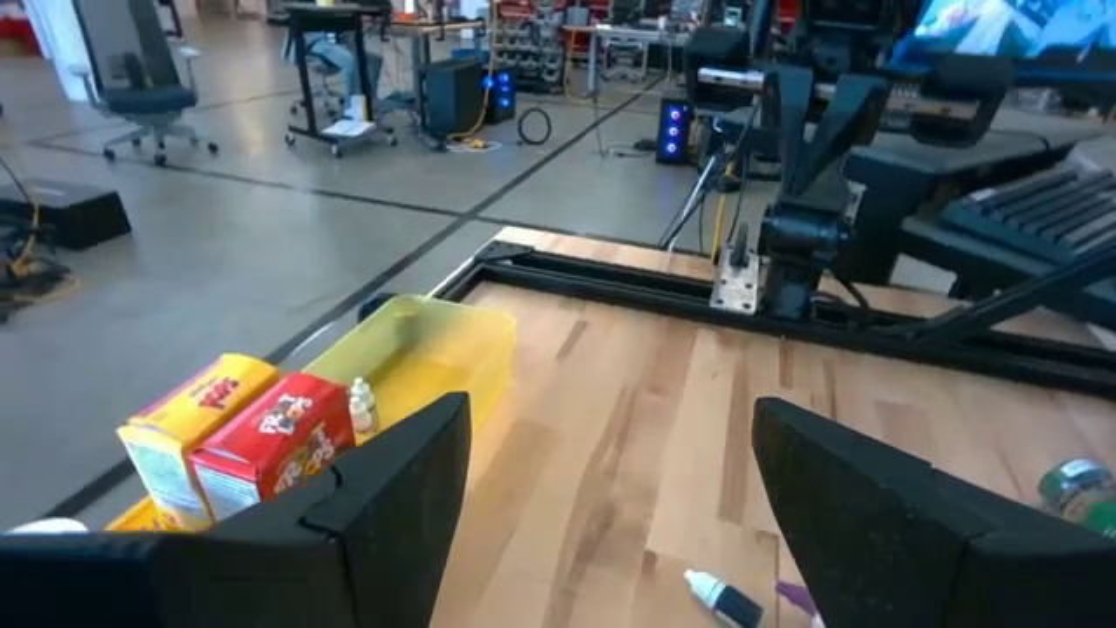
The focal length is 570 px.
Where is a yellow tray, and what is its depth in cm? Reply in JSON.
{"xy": [428, 349], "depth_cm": 54.5}
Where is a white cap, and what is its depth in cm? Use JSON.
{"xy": [707, 587], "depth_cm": 34.2}
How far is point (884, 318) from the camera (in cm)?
62.7
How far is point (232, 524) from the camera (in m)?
0.060
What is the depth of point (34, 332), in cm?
203.0
